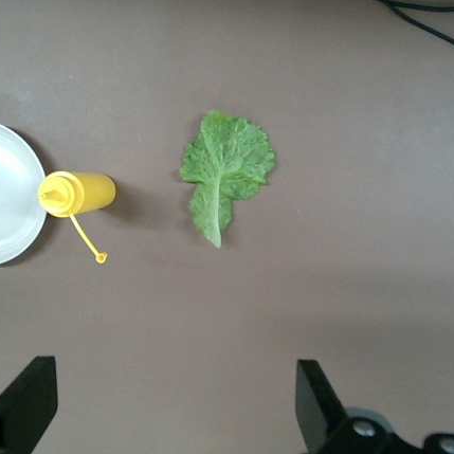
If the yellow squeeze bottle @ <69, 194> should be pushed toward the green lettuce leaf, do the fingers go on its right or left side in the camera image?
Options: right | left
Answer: left
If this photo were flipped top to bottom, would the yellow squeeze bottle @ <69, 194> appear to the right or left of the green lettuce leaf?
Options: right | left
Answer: left
